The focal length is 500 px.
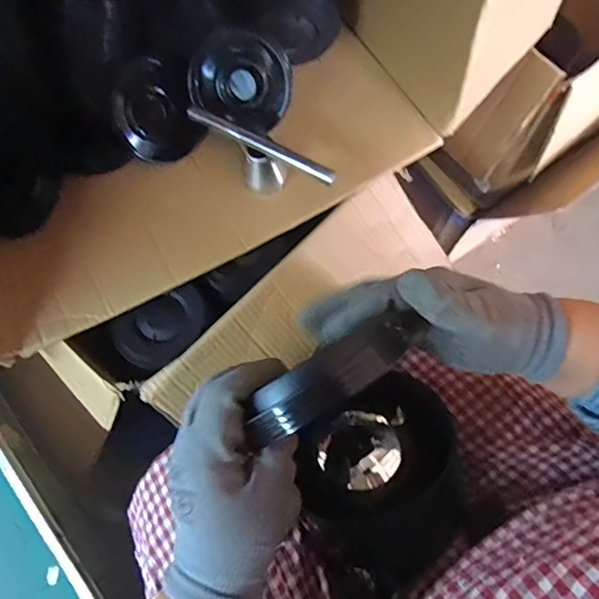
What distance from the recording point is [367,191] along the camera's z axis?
0.63 metres

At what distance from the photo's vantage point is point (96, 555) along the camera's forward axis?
592 millimetres

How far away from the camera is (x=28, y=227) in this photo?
0.61 metres

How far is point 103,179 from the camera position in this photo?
2.075 feet

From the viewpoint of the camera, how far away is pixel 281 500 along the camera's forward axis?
0.905ft

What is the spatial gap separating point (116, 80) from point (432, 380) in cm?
49.4

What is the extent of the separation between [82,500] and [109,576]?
0.10 metres

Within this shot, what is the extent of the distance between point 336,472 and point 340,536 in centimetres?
4.5

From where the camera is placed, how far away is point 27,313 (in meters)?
0.58

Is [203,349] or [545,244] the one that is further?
[545,244]

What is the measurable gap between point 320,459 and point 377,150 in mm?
415

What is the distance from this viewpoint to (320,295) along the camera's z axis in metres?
0.63

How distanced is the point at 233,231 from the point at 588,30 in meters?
1.02

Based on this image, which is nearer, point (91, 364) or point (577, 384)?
point (577, 384)

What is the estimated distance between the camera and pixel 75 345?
57.6 cm

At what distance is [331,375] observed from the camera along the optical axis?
29.0 cm

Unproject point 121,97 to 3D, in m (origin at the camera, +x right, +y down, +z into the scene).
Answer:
(-0.214, -0.243, 0.598)

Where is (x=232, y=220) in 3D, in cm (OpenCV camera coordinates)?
(-8.3, -9.8, 61.7)

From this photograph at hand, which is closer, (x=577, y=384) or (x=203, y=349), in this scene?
(x=577, y=384)

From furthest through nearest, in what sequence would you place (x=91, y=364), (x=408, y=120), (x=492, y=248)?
(x=492, y=248)
(x=408, y=120)
(x=91, y=364)

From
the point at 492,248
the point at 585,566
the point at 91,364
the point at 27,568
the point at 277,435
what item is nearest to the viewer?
the point at 585,566

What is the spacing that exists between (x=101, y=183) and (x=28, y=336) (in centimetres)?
20.7

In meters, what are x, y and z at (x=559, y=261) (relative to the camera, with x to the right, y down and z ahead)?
(0.731, -0.108, 1.400)
